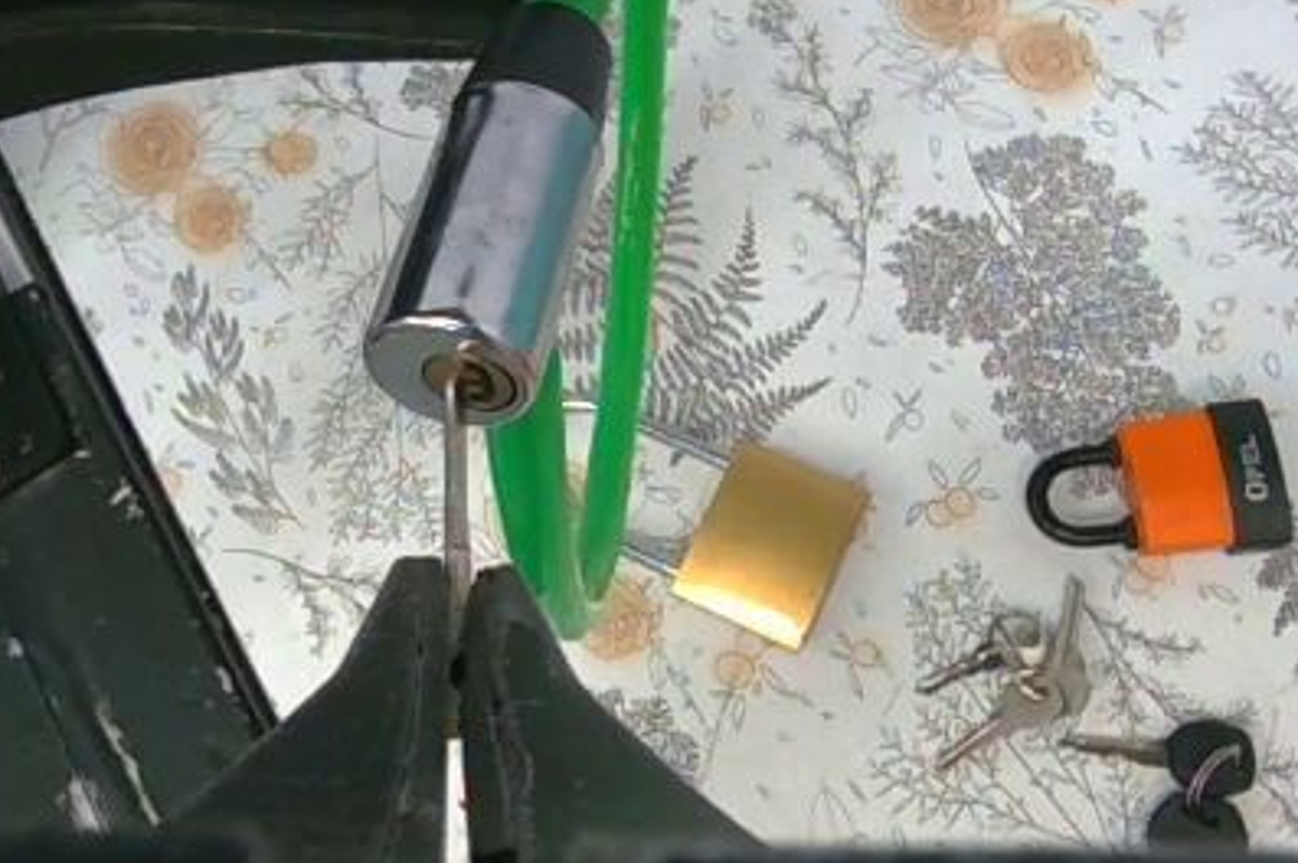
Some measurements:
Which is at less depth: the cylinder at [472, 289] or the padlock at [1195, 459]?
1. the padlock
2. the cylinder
2.
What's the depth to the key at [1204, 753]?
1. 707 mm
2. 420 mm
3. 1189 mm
2.
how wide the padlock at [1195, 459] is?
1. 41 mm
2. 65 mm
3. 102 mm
1.
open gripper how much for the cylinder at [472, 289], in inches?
0.8 in
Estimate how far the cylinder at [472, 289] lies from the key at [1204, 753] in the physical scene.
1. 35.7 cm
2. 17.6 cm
1.
